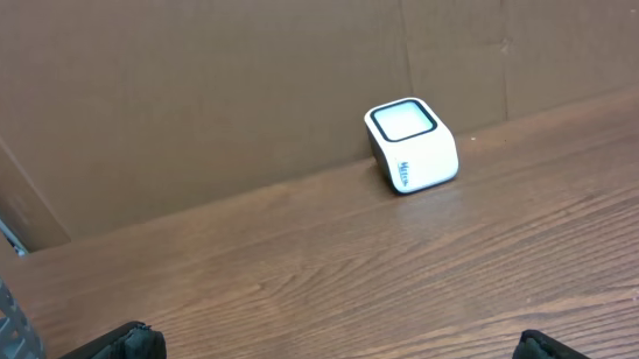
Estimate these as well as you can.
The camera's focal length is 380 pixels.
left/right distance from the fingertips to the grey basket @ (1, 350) 248 millimeters left, roughly.
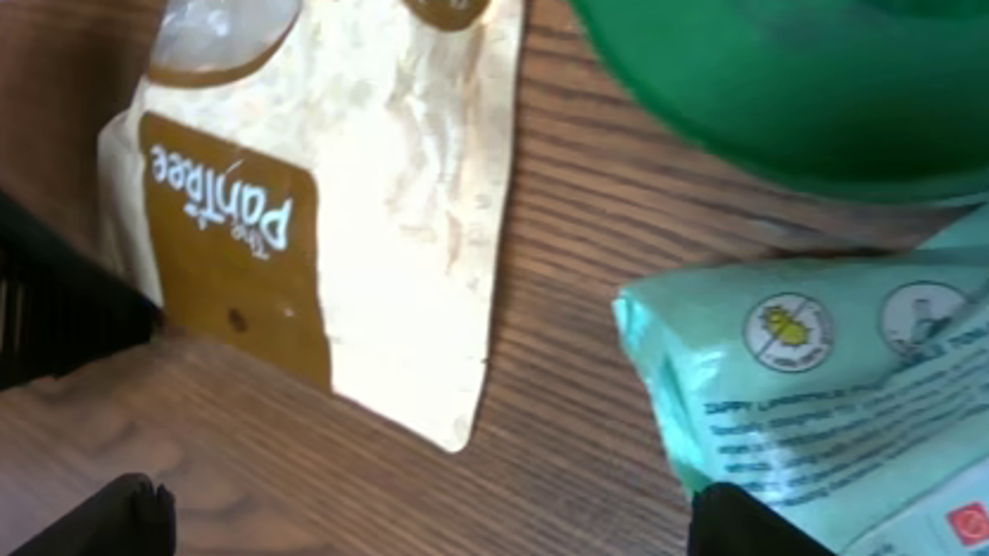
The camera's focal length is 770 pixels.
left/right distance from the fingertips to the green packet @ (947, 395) 72 millimeters right, roughly.
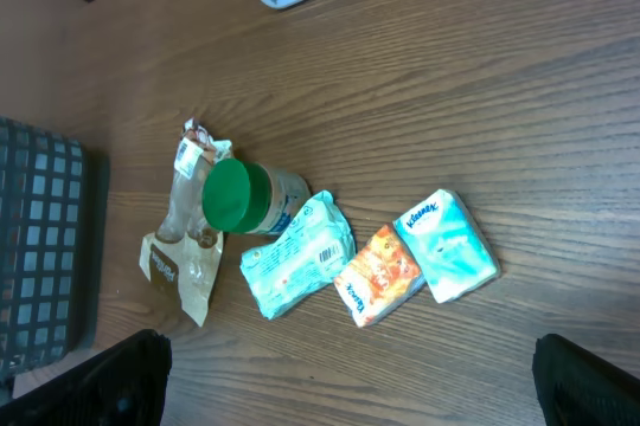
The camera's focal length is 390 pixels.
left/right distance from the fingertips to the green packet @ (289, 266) 68 millimeters left, roughly.
